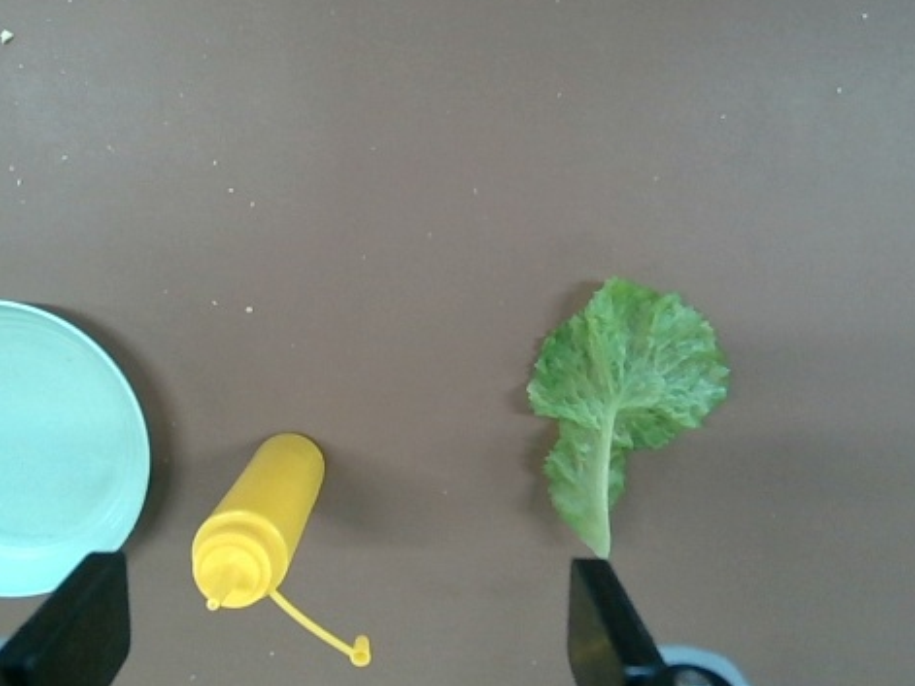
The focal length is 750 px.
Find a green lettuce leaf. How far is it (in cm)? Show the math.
Location: (630, 374)
Edge pixels: (549, 483), (682, 303)
Apparent size = √((682 − 549)² + (483 − 303)²) = 224 px
Actual size ≈ 14.2 cm
Depth = focal length × actual size ÷ apparent size = 750 × 14.2 ÷ 224 = 47.5 cm
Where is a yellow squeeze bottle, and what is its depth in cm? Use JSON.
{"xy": [247, 541], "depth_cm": 35.4}
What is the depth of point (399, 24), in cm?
46.2
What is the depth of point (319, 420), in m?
0.50
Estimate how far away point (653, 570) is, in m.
0.51
